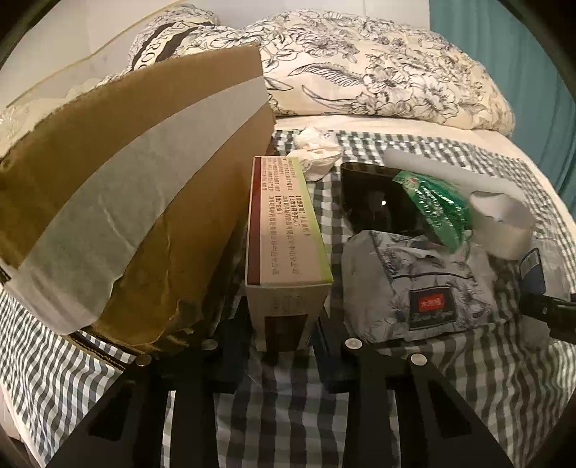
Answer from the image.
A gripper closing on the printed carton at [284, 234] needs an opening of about 29 millimetres.
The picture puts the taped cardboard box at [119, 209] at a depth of 58 millimetres.
